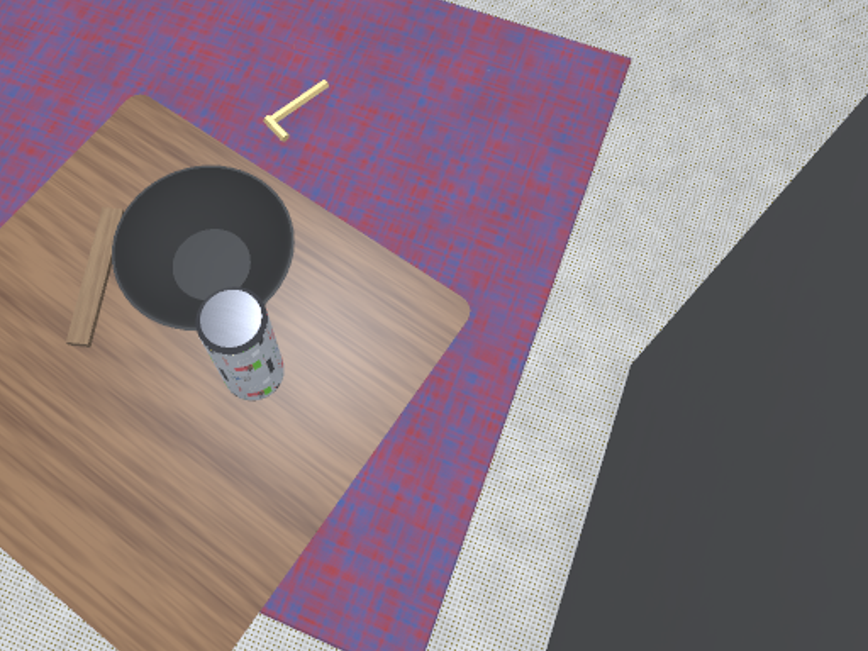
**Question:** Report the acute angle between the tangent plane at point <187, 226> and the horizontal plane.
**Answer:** 33°

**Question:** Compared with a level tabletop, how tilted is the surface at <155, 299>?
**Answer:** 43°

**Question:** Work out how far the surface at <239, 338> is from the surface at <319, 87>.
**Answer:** 33.6 centimetres

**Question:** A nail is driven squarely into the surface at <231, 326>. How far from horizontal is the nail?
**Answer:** 90°

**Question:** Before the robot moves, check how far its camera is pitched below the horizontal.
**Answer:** 70°

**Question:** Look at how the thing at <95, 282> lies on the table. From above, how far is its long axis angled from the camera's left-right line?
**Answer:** 85°

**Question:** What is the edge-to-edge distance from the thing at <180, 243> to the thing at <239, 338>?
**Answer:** 0.4 centimetres

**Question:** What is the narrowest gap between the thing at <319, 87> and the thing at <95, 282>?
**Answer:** 16.1 centimetres

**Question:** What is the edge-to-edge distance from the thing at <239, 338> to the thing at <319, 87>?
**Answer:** 20.7 centimetres

